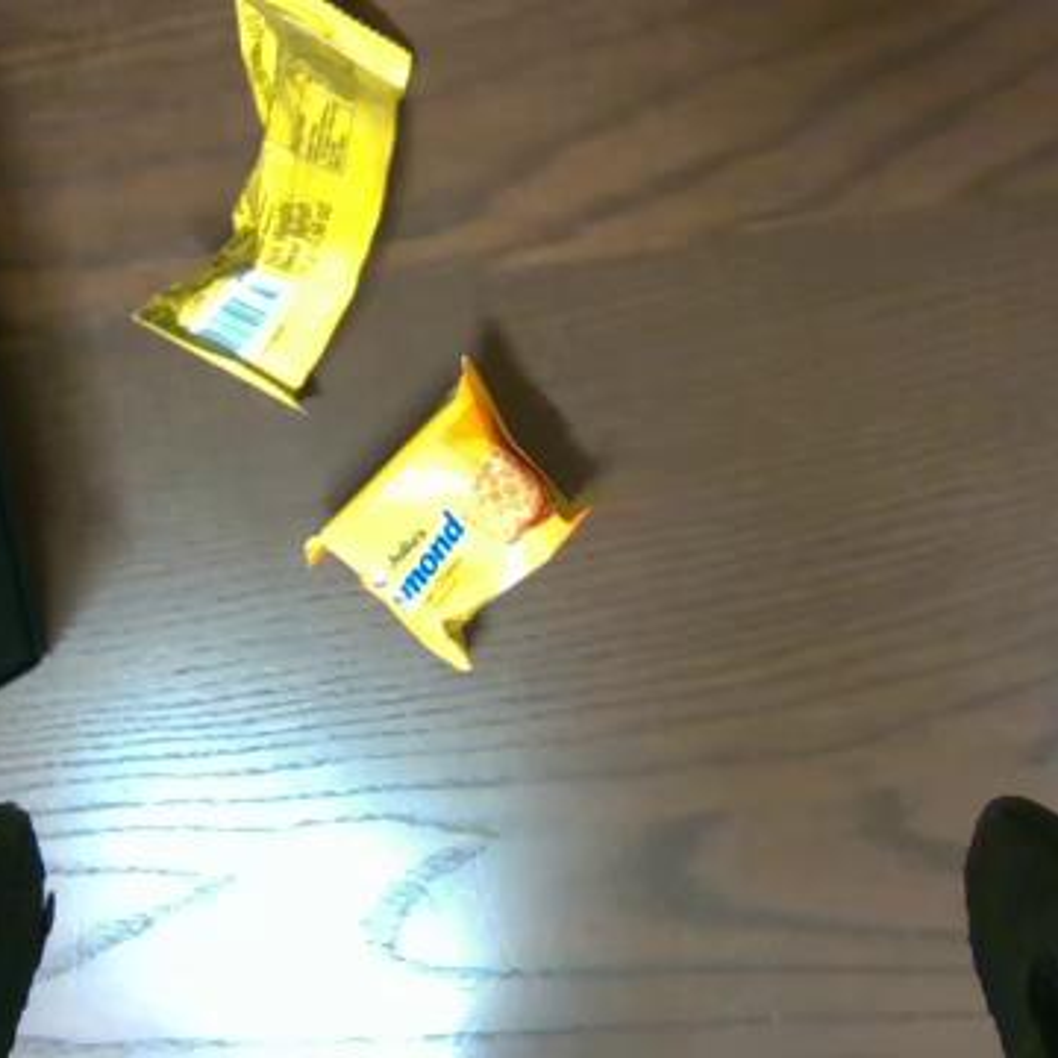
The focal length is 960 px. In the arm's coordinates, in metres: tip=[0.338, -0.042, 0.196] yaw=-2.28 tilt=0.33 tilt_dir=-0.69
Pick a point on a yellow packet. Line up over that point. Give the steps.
Yellow packet: at (456, 518)
Spot straight below the gripper: (498, 583)
Offset right in the image ≈ -0.011 m
Offset up in the image ≈ 0.019 m
Image right, in the arm's axes = (cos(yaw), sin(yaw)) = (cos(-2.28), sin(-2.28)) = (-0.651, -0.759)
Image up, in the arm's axes = (-sin(yaw), cos(yaw)) = (0.759, -0.651)
Move = offset right · image right + offset up · image up = -0.011 · (-0.651, -0.759) + 0.019 · (0.759, -0.651) = (0.022, -0.004) m
Goal = tip + move = (0.338, -0.042) + (0.022, -0.004) = (0.360, -0.046) m
Distance to move = √(0.022² + (-0.004)²) = 0.022 m
Lined up before moving (within 0.02 m)? 0.022 ≥ 0.02, so no
